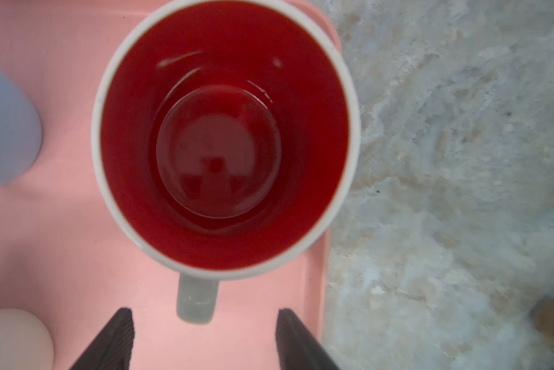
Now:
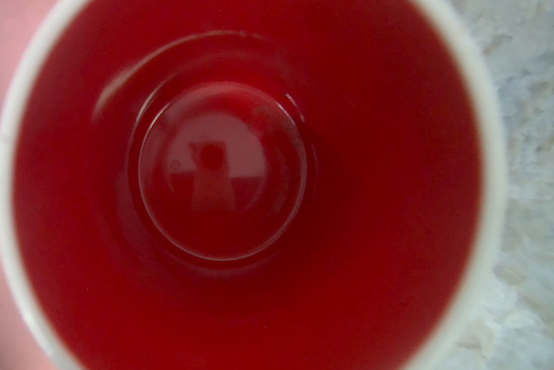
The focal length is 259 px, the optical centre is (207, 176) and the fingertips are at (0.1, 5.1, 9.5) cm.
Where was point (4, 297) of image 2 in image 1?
[48, 248]
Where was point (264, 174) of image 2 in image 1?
[249, 154]
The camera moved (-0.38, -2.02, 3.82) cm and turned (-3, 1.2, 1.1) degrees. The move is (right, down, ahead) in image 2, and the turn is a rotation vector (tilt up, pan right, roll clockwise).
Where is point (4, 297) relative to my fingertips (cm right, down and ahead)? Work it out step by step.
Match in image 1: (48, 248)
Lens distortion: small
Without the rotation = (48, 248) rotated by (3, -1.2, -1.1) degrees = (44, 237)
Shift in y = 237 - 297 = -60 px
Pixels from centre = 237 - 176 = 61 px
Depth = (focal length * move down - pixels from centre * move ahead) / shift = (259 * (-2.02) - 61 * 3.82) / (-60) = (-523.18 - 233.02) / (-60) = -756.2 / (-60) = 12.6 cm
Right of the camera ≈ -9.9 cm
Down from the camera ≈ 5.5 cm
From the fingertips = (right, down, depth) - fingertips = (-9.9, 5.5, 12.6) - (0.1, 5.1, 9.5) = (-10.0, 0.4, 3.1) cm
Between the fingers? no
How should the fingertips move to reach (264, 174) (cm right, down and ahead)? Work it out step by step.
Match in image 1: (249, 154)
Lens distortion: small
Without the rotation = (249, 154) rotated by (3, -1.2, -1.1) degrees = (243, 140)
Shift in y = 140 - 174 = -34 px
Pixels from centre = 140 - 176 = -36 px
Depth = (focal length * move down - pixels from centre * move ahead) / shift = (259 * (-2.02) - (-36) * 3.82) / (-34) = (-523.18 - (-137.52)) / (-34) = -385.66 / (-34) = 11.3 cm
Right of the camera = (x - centre x) * depth / focal length = (264 - 207) * 11.3 / 259 = 2.5 cm
Down from the camera = (y - centre y) * depth / focal length = (174 - 176) * 11.3 / 259 = -0.1 cm
From the fingertips = (right, down, depth) - fingertips = (2.5, -0.1, 11.3) - (0.1, 5.1, 9.5) = (2.4, -5.2, 1.8) cm
Between the fingers? no
